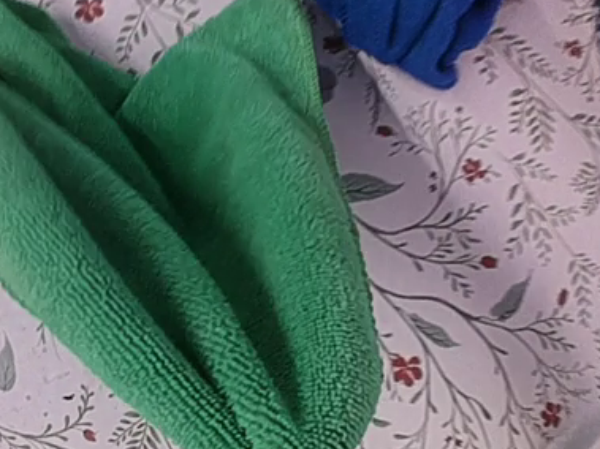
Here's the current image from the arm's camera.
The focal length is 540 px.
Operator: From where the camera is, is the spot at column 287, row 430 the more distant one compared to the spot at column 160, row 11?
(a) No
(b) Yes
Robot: a
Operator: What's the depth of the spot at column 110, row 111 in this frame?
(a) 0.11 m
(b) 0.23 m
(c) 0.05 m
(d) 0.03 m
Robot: b
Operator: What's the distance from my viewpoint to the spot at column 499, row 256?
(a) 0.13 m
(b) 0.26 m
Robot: b
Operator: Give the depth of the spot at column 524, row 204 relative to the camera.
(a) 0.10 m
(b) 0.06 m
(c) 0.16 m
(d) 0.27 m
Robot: d
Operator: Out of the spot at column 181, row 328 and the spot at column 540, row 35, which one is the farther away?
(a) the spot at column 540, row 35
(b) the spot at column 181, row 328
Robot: a
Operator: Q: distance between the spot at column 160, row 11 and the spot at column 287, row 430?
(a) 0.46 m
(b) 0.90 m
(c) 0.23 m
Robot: c
